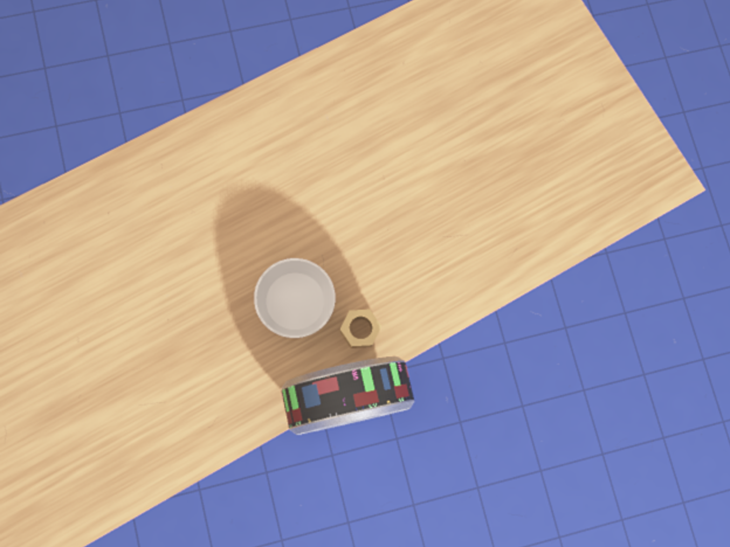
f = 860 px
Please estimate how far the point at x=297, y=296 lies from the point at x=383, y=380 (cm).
11.5

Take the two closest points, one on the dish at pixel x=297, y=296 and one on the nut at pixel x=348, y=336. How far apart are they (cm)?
1.1

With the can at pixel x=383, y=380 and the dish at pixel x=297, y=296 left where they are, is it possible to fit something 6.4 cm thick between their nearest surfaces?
no

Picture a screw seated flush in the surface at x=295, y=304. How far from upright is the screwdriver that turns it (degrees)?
0

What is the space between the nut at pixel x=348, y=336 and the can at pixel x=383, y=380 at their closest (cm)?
1.5

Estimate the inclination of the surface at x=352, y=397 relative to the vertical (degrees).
89

